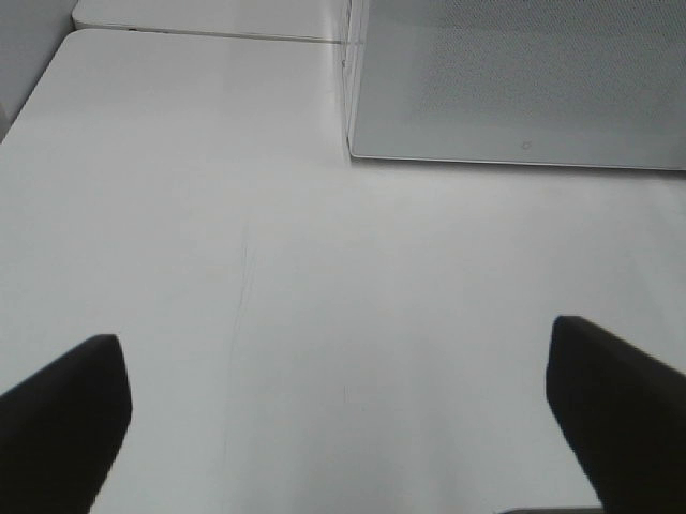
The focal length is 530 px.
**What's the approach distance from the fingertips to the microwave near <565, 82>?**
39.3 centimetres

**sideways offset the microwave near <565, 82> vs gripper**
20.8 centimetres to the right

